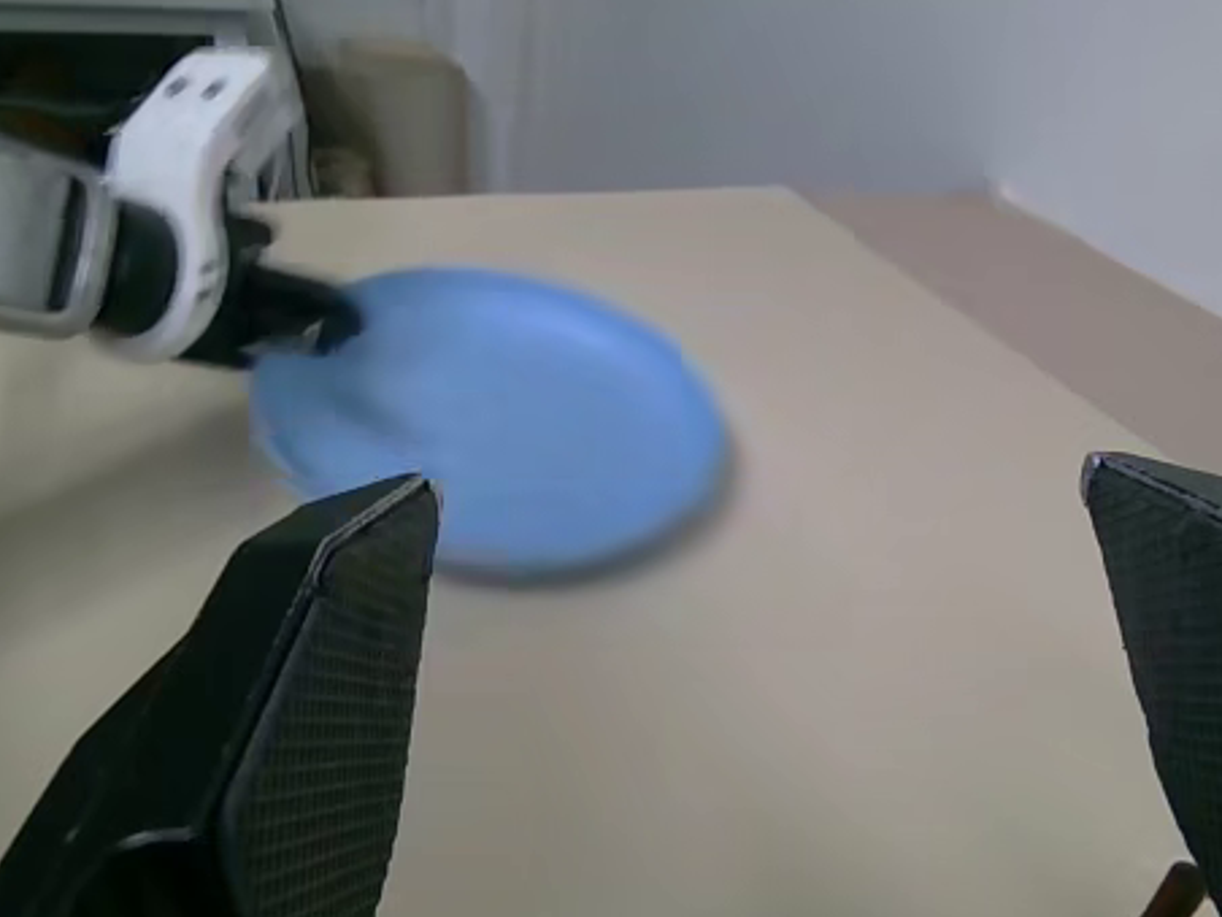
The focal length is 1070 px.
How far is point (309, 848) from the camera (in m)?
0.07
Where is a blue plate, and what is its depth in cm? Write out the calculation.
Location: (504, 412)
Edges: (255, 364), (722, 481)
Size in pixels = √((722 - 255)² + (481 - 364)²) = 481 px
Actual size ≈ 19.9 cm
Distance from the camera = focal length · actual size / size in pixels = 1070 · 19.9 / 481 = 44.3 cm
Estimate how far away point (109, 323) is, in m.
0.36
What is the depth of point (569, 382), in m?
0.50
